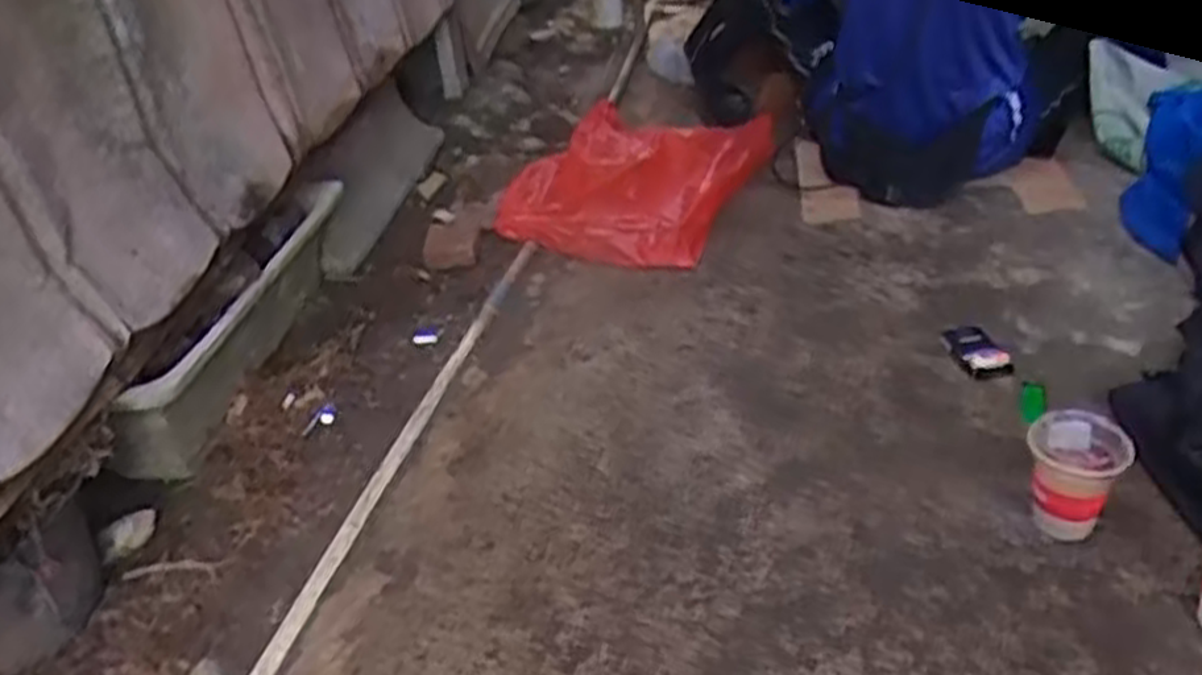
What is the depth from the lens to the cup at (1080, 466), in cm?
99.8
